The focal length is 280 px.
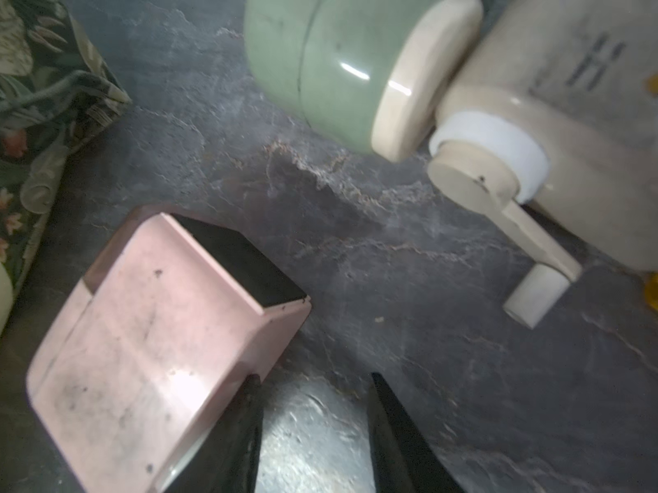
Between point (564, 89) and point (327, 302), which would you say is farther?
point (327, 302)

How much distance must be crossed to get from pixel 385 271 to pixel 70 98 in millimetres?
179

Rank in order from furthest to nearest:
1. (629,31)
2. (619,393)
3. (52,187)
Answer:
(52,187) → (619,393) → (629,31)

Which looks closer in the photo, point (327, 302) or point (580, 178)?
point (580, 178)

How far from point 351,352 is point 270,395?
0.136ft

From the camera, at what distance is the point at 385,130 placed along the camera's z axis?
0.09 m

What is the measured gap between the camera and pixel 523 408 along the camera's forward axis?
0.338ft

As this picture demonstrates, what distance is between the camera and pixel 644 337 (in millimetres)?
99

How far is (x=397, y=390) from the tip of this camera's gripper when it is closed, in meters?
0.04

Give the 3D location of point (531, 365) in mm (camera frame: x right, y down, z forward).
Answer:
(73, 40, 104)

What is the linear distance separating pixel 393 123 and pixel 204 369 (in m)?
0.08

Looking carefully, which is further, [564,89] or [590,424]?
[590,424]

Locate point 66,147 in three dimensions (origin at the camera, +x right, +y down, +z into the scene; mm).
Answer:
(-150, -52, 149)

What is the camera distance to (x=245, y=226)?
0.14m

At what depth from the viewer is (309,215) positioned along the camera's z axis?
130 millimetres

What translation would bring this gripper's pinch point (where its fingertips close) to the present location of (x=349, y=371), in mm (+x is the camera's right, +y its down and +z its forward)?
(12, 0, 21)

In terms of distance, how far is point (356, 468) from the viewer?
4.41 inches

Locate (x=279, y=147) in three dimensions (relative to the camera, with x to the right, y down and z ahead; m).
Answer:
(-0.026, -0.047, 0.138)

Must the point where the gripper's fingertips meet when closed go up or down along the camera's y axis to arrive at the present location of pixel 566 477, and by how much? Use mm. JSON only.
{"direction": "down", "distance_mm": 24}

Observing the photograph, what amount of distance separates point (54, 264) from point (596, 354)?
269 millimetres

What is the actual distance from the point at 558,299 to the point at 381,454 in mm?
83

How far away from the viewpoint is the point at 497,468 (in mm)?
103

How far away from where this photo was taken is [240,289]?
74 mm

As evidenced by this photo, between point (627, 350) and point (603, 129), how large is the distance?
2.95 inches

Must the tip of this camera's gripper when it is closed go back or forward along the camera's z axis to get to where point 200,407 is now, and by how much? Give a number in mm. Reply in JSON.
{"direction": "back", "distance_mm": 27}

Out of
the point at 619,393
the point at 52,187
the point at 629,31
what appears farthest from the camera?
the point at 52,187

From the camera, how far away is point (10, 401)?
156mm
